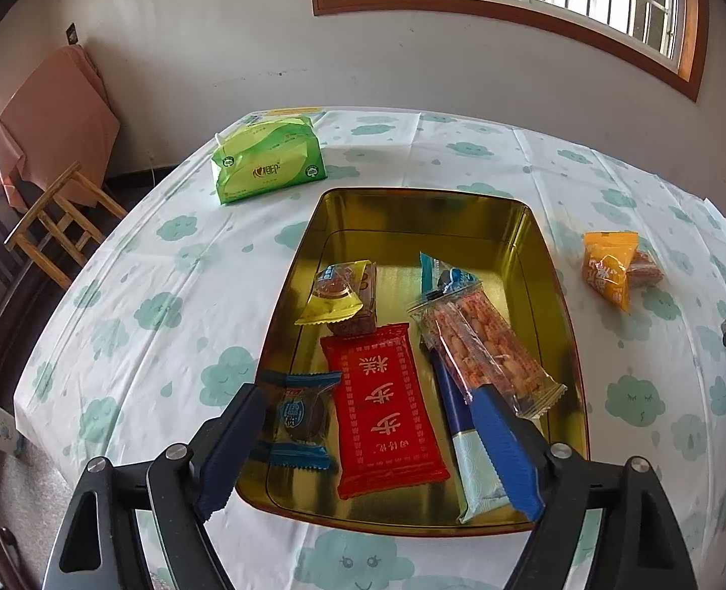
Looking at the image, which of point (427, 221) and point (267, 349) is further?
point (427, 221)

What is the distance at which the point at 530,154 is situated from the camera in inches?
15.14

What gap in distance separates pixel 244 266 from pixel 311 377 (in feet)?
0.45

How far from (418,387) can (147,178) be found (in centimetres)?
232.3

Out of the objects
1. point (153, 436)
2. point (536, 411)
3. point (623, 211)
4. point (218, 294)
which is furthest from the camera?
point (623, 211)

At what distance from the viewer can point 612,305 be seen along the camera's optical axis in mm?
216

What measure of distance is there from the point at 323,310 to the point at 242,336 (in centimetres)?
8.6

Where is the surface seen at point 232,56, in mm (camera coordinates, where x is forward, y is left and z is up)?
(991, 587, 1074)

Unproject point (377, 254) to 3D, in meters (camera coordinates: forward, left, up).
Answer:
(0.266, -0.012, 0.035)

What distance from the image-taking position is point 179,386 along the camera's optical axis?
201 mm

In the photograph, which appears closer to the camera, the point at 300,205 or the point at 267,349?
the point at 267,349

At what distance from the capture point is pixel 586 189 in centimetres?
33.0

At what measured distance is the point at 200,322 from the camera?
0.24m

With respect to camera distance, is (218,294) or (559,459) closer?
(559,459)

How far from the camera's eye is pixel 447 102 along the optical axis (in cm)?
97.3

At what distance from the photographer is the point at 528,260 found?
227 millimetres

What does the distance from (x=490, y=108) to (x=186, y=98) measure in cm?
146.2

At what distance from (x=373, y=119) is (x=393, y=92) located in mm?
713

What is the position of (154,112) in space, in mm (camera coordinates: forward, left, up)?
(1272, 1221, 1080)

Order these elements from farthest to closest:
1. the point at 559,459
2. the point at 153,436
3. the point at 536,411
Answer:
the point at 153,436 → the point at 536,411 → the point at 559,459

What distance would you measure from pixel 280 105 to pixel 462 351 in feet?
4.54

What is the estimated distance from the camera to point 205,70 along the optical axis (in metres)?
1.05

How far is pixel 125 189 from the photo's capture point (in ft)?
5.88
